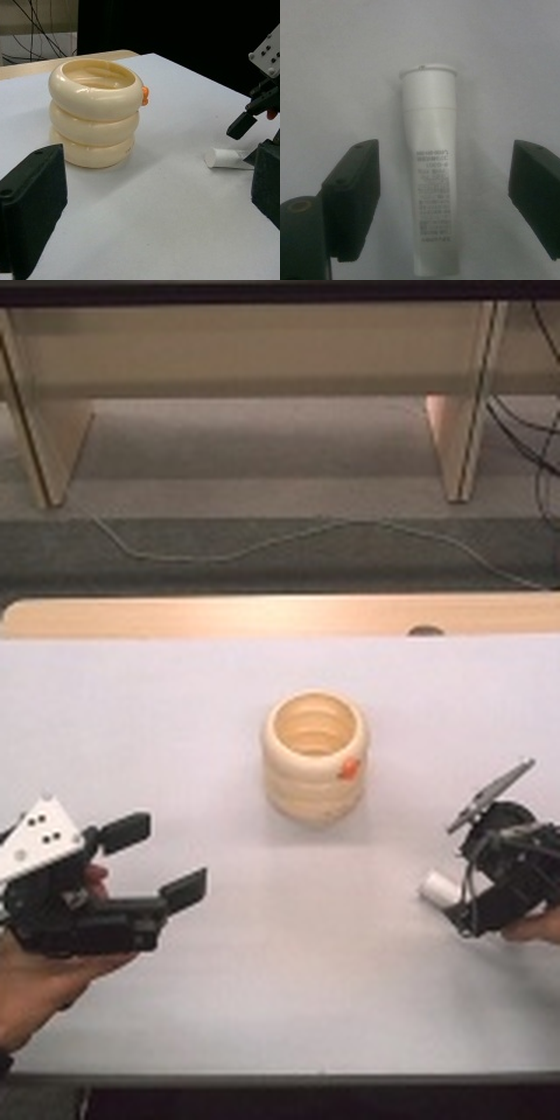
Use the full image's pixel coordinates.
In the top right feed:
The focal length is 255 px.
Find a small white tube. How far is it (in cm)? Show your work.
Pixel: (429, 169)
Edges: (410, 171), (455, 169)
Span in pixels = √((455 - 410)² + (171 - 169)²) = 45 px
True span ≈ 1.9 cm
Depth = focal length · true span / span in pixels = 255 · 1.9 / 45 = 10.8 cm
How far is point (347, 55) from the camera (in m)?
0.137
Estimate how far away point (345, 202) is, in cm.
6.6
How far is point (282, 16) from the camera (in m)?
0.138
